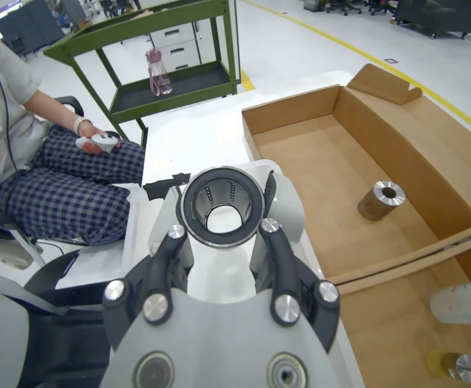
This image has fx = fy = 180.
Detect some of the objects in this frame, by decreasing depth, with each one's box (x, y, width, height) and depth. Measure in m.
- office chair: [326, 0, 36, 16]; 2.906 m
- white drawer cabinet: [159, 39, 41, 33]; 1.610 m
- pink water bottle: [146, 48, 27, 48]; 0.985 m
- green metal cart: [44, 0, 193, 147]; 0.977 m
- cardboard box: [242, 64, 229, 323]; 0.341 m
- metal cylinder: [357, 181, 49, 40]; 0.213 m

